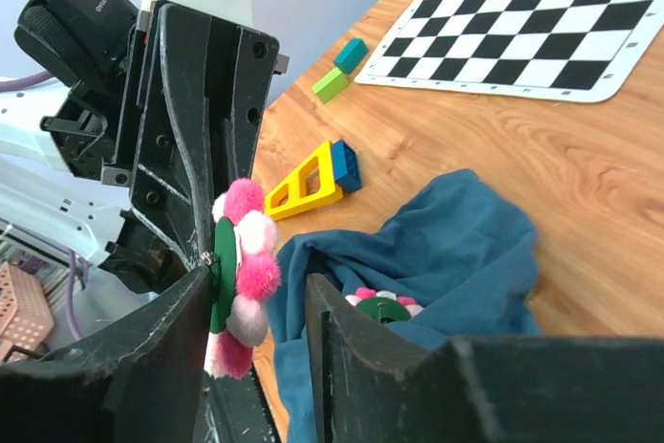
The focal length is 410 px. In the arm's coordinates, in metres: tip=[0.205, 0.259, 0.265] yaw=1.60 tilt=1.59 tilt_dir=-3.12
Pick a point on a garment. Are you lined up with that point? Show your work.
Garment: pixel (448, 254)
Spot straight below the gripper: (257, 276)
Offset right in the image: about 0.036 m
Offset up in the image: about 0.121 m
Image right, in the arm's axes = (cos(yaw), sin(yaw)) = (cos(1.60), sin(1.60)) = (-0.029, 1.000)
Image up, in the arm's axes = (-sin(yaw), cos(yaw)) = (-1.000, -0.029)
Move = offset right * image right + offset up * image up = 0.036 * (-0.029, 1.000) + 0.121 * (-1.000, -0.029) = (-0.122, 0.032) m
Goal = tip + move = (0.205, 0.259) + (-0.122, 0.032) = (0.083, 0.291) m
Distance to move = sqrt((-0.122)^2 + 0.032^2) = 0.126 m
Lined up (within 0.02 m)? 0.126 >= 0.02, so no
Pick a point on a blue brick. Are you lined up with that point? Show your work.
Blue brick: pixel (344, 157)
Spot straight below the gripper: (257, 276)
Offset right in the image: about -0.042 m (measured parallel to the ground, though from here the point appears right of the landing spot)
Offset up in the image: about 0.306 m
Image right, in the arm's axes = (cos(yaw), sin(yaw)) = (cos(1.60), sin(1.60)) = (-0.029, 1.000)
Image up, in the arm's axes = (-sin(yaw), cos(yaw)) = (-1.000, -0.029)
Move = offset right * image right + offset up * image up = -0.042 * (-0.029, 1.000) + 0.306 * (-1.000, -0.029) = (-0.305, -0.051) m
Goal = tip + move = (0.205, 0.259) + (-0.305, -0.051) = (-0.100, 0.208) m
Distance to move = sqrt((-0.305)^2 + (-0.051)^2) = 0.309 m
Lined up (within 0.02 m)? 0.309 >= 0.02, so no
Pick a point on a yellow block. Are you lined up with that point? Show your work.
Yellow block: pixel (290, 200)
Spot straight below the gripper: (257, 276)
Offset right in the image: about -0.130 m (measured parallel to the ground, though from here the point appears right of the landing spot)
Offset up in the image: about 0.293 m
Image right, in the arm's axes = (cos(yaw), sin(yaw)) = (cos(1.60), sin(1.60)) = (-0.029, 1.000)
Image up, in the arm's axes = (-sin(yaw), cos(yaw)) = (-1.000, -0.029)
Move = offset right * image right + offset up * image up = -0.130 * (-0.029, 1.000) + 0.293 * (-1.000, -0.029) = (-0.289, -0.138) m
Goal = tip + move = (0.205, 0.259) + (-0.289, -0.138) = (-0.084, 0.121) m
Distance to move = sqrt((-0.289)^2 + (-0.138)^2) = 0.320 m
Lined up (within 0.02 m)? 0.320 >= 0.02, so no
